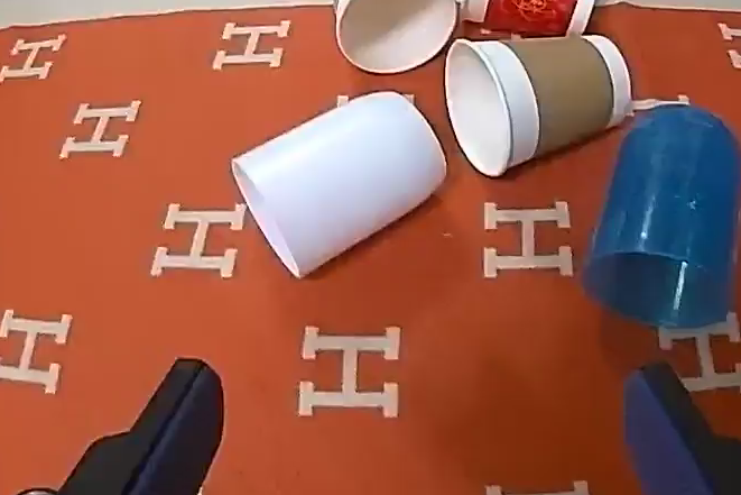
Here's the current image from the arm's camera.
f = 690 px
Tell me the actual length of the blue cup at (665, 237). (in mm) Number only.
111
